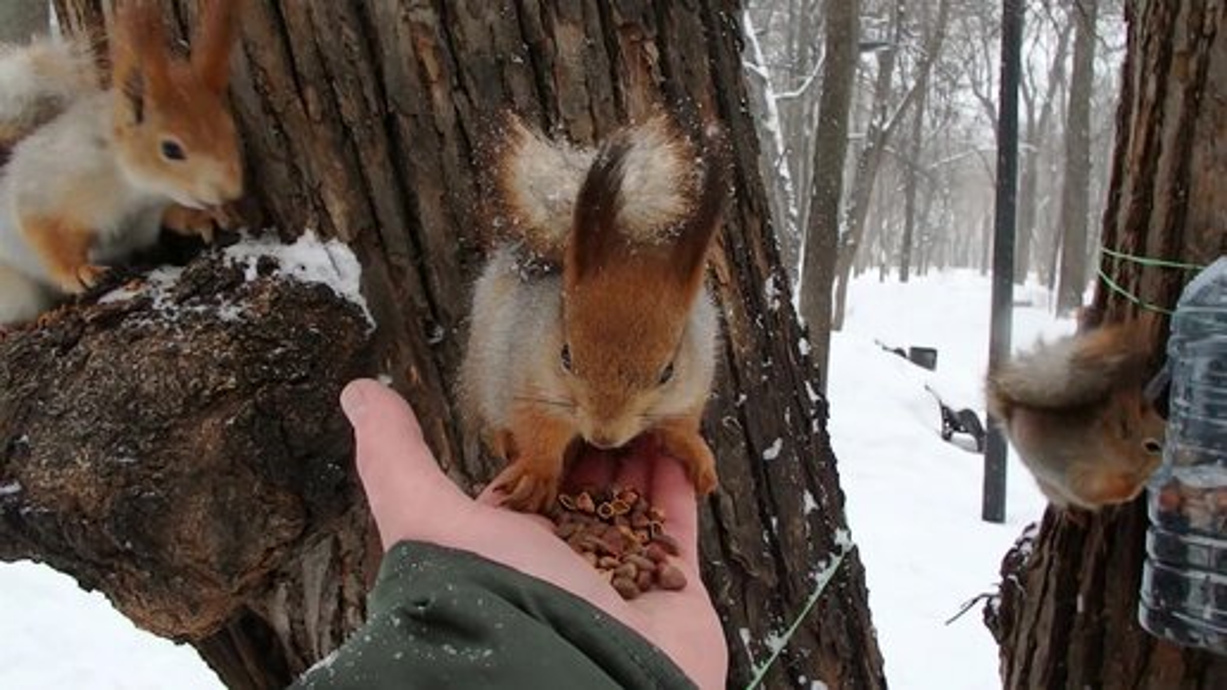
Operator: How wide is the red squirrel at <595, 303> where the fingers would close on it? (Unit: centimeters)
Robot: 10.7 centimeters
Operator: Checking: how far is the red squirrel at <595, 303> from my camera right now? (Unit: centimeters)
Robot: 78.6 centimeters
